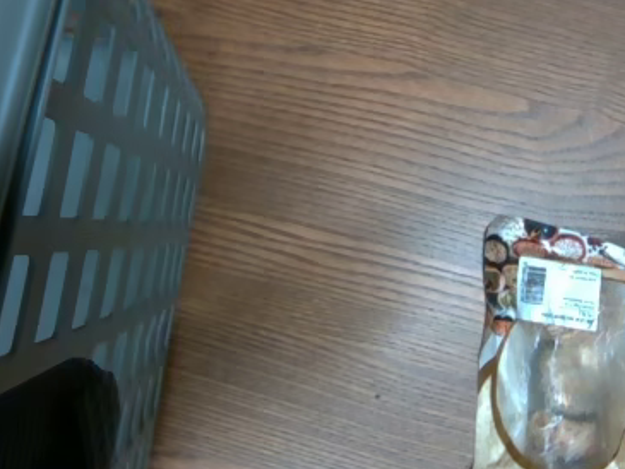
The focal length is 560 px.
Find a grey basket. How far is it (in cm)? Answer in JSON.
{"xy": [17, 129], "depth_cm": 10.9}
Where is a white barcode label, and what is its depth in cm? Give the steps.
Location: (557, 286)
Edges: (517, 287), (598, 300)
Span in the image = √((598 − 517)² + (300 − 287)²) = 82 px
Real span ≈ 4.8 cm
Depth = focal length × real span / span in the image = 560 × 4.8 / 82 = 32.8 cm
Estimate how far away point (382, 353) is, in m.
0.37
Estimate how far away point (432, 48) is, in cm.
38.8
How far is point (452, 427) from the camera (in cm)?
36.6
